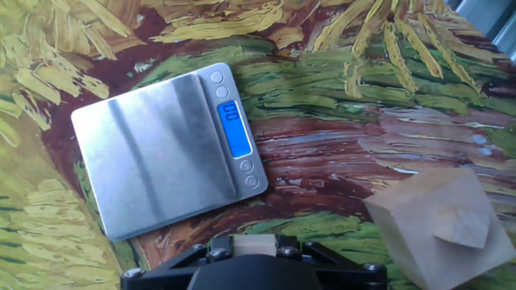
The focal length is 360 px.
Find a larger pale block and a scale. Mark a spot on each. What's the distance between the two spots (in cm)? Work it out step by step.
Larger pale block: pixel (439, 225), depth ≈ 21.3 cm
Scale: pixel (153, 153), depth ≈ 27.2 cm
Difference across the image ≈ 18.8 cm
Depth difference = 27.2 - 21.3 = 5.9 cm
Straight-line distance = √(difference across the image² + depth difference²) = √(18.8² + 5.9²) = 19.7 cm
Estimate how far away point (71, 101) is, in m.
0.29
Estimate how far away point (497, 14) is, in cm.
29.2
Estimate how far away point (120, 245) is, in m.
0.28
